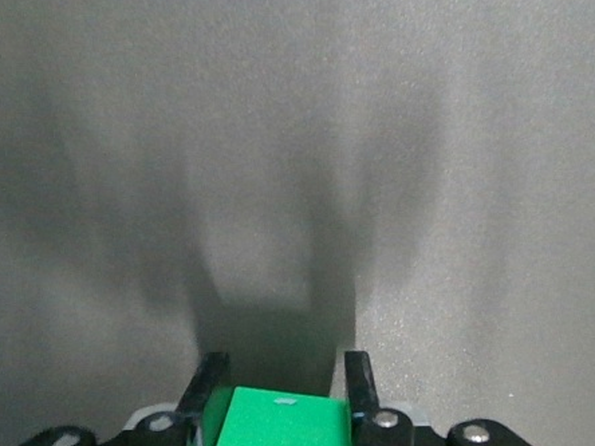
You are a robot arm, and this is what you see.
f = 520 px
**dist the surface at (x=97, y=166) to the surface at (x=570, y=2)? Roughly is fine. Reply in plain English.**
Somewhere around 0.14 meters.

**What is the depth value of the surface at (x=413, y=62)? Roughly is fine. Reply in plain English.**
It's roughly 0.15 meters from the lens.

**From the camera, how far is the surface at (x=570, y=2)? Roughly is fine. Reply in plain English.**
Close to 0.14 meters.

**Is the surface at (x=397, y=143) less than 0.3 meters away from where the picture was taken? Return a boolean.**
True

